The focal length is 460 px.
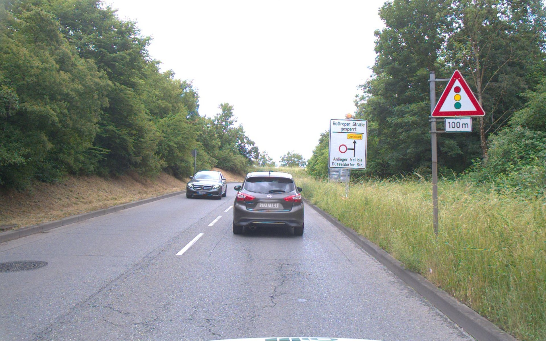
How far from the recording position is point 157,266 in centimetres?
742

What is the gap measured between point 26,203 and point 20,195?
480 millimetres

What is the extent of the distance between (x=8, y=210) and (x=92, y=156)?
914cm

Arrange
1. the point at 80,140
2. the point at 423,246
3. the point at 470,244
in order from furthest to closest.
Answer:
the point at 80,140 > the point at 423,246 > the point at 470,244

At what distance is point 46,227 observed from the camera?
10939 millimetres

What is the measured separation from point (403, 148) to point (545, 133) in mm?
12513

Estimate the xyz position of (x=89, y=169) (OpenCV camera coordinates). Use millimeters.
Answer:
(-8347, 80, 20369)

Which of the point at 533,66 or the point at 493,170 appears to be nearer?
the point at 493,170

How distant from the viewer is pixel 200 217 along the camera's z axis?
1506 centimetres

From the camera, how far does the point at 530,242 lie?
4857 mm

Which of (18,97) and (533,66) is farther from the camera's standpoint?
(533,66)

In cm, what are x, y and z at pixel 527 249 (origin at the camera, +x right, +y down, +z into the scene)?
(252, 79, 463)

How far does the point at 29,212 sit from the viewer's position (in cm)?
1323

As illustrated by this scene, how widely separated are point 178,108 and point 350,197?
23.3 meters

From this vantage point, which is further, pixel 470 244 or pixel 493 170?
pixel 493 170

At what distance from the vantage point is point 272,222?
10709mm

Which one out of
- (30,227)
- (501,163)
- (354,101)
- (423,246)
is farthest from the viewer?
(354,101)

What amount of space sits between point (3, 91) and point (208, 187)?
13892 millimetres

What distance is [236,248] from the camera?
936 centimetres

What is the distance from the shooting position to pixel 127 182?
25.4 metres

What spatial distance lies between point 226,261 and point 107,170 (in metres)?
16.7

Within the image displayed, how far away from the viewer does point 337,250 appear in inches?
371

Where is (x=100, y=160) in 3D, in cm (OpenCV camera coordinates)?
(-854, -34, 2213)
